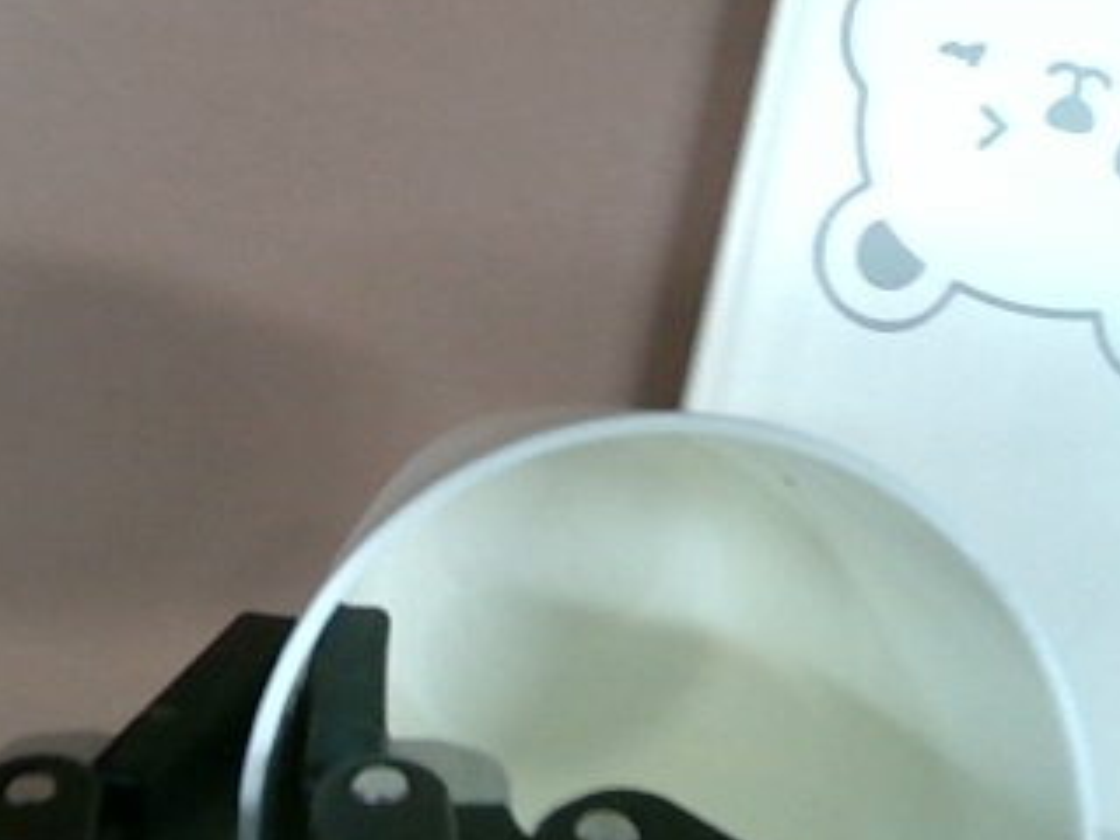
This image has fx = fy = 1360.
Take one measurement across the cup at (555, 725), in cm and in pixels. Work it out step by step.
Real span ≈ 8.5 cm
Edges: (254, 731), (1073, 716)
Apparent span = √((1073 − 254)² + (731 − 716)²) = 819 px
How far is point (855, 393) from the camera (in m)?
0.283
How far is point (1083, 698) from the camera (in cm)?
29.0
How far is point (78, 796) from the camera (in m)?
0.112
